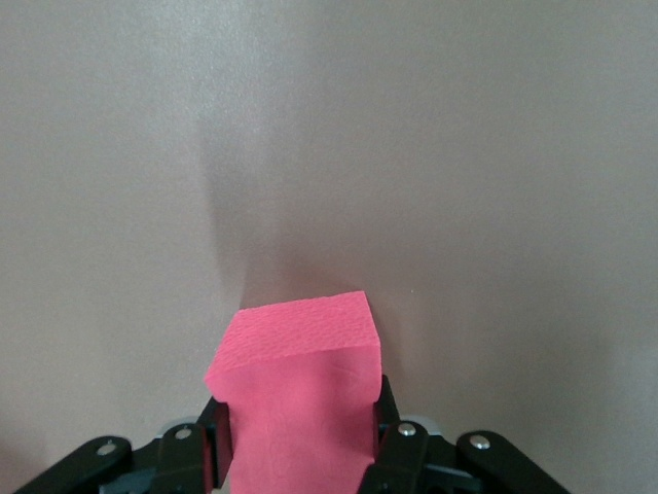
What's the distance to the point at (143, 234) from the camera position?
About 17.9 centimetres.
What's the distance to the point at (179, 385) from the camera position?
About 19.2 centimetres.
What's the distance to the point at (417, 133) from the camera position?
About 17.3 centimetres.
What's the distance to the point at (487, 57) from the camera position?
About 16.8 centimetres.
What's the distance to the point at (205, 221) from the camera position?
About 17.9 centimetres.
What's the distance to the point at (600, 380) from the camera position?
About 19.6 centimetres.
